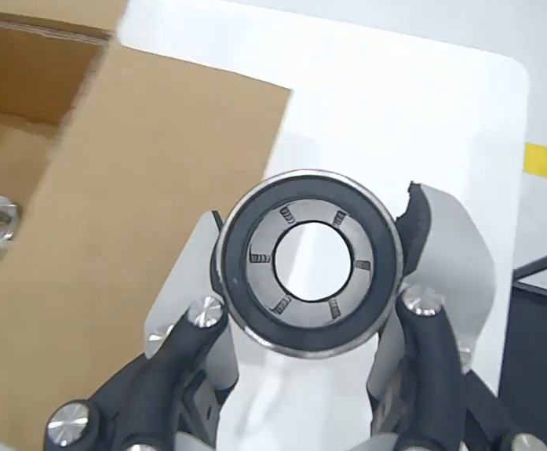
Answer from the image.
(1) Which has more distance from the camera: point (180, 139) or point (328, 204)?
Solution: Point (180, 139)
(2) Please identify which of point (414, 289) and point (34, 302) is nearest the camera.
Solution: Point (414, 289)
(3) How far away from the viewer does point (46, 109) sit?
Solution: About 37.0 centimetres
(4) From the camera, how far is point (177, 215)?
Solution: About 20.3 centimetres
